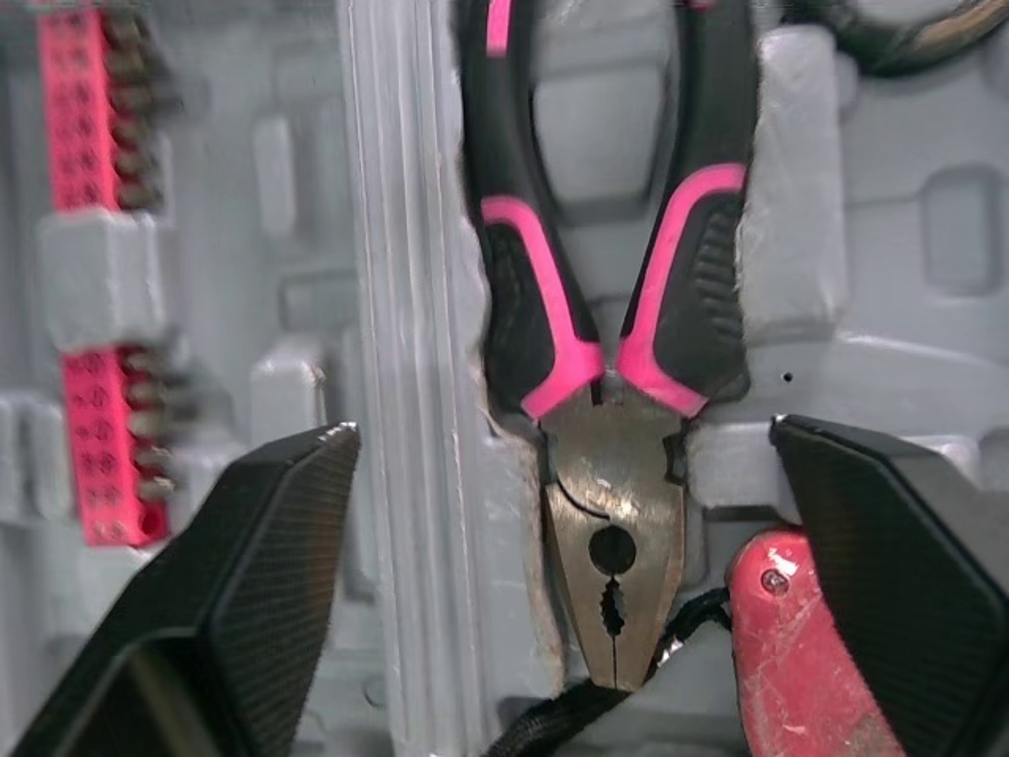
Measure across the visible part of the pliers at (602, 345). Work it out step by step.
Real span ~ 5.0 cm
Endpoints: (484, 345), (743, 345)
Span in pixels = 743 - 484 = 259 px
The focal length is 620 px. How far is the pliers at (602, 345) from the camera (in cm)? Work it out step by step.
Distance = focal length * real span / span in pixels = 620 * 5.0 / 259 = 12.0 cm
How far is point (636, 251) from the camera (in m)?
0.13
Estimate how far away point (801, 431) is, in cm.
9.7
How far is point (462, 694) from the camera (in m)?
0.13
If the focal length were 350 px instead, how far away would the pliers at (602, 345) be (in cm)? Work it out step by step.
Distance = focal length * real span / span in pixels = 350 * 5.0 / 259 = 6.8 cm
